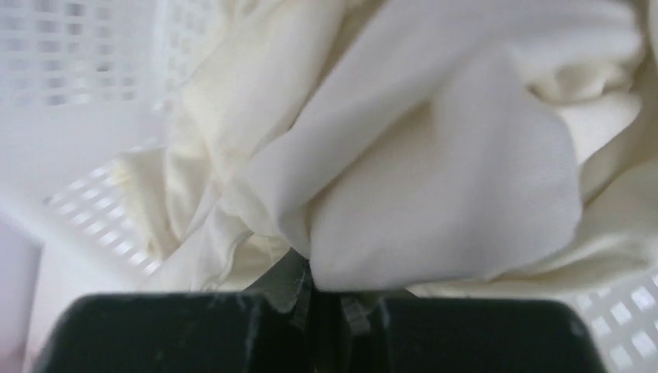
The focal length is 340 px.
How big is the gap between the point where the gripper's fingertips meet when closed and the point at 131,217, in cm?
12.2

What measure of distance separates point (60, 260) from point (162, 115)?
13.32 inches

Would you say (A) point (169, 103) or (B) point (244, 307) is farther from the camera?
(A) point (169, 103)

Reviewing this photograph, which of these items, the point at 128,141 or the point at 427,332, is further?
the point at 128,141

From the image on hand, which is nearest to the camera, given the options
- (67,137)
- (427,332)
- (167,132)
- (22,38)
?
(427,332)

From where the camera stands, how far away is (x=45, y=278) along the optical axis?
0.48 m

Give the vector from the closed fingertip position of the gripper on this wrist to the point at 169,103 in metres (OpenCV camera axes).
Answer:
(-0.116, -0.080, 0.094)

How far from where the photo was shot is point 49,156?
197mm

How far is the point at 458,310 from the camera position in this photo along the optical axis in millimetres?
32

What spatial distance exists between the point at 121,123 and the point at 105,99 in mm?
17

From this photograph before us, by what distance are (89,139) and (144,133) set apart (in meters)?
0.03

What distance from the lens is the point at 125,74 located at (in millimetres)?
223

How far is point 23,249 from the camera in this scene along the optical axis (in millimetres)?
409

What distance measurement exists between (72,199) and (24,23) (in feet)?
0.31

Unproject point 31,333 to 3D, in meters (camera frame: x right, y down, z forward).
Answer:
(-0.533, 0.257, 0.594)

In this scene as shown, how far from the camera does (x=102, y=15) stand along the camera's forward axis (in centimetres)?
19.8

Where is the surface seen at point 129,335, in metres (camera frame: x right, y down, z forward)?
(-0.019, 0.014, 0.031)

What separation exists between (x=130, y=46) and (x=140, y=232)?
4.88 inches

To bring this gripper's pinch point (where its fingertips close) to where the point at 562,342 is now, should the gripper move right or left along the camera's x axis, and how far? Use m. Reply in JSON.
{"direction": "right", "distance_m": 0.023}

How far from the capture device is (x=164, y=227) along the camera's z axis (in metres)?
0.18

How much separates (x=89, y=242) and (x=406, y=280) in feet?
0.56

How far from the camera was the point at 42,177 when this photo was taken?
0.627 feet

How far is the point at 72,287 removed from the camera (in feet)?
1.49

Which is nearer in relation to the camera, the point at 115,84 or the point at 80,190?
the point at 80,190

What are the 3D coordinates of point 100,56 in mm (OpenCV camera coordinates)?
(-143, -83, 207)

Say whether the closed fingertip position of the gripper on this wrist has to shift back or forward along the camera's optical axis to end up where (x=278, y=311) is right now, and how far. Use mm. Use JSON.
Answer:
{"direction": "back", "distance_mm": 109}

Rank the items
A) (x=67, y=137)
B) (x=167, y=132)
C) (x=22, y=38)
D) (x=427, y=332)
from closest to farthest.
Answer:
(x=427, y=332) → (x=22, y=38) → (x=67, y=137) → (x=167, y=132)
